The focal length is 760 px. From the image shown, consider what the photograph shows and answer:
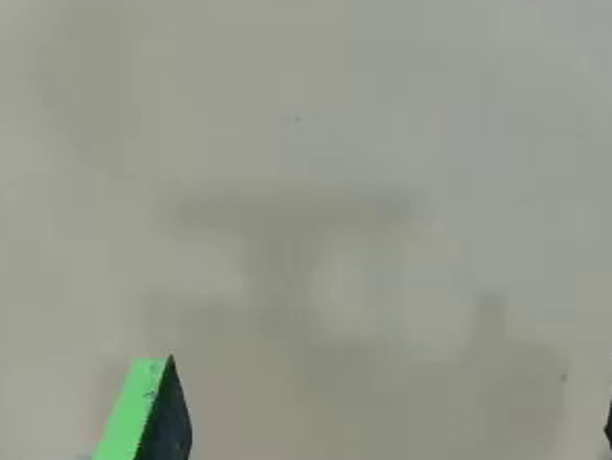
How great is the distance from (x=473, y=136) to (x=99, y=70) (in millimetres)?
131

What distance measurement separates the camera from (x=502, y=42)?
0.26 meters

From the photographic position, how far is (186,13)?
252 mm

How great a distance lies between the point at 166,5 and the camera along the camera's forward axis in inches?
9.93

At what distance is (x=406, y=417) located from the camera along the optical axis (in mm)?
250

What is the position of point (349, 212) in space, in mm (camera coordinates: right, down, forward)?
(14, -6, 252)

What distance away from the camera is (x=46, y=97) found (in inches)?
9.81

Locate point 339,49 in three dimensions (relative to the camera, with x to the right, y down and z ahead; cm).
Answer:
(1.1, -6.1, 25.4)

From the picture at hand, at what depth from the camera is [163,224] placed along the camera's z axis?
249mm

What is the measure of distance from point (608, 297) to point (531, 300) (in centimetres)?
3.0

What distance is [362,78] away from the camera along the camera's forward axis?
254mm

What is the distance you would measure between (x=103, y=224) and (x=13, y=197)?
3.4cm

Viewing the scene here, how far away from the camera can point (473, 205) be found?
0.832ft

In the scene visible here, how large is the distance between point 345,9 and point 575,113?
0.295 ft

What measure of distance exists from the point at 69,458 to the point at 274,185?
117mm

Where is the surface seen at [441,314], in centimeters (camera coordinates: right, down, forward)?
(4.5, 2.9, 25.2)

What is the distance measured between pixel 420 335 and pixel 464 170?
5.8cm

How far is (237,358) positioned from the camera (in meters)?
0.25
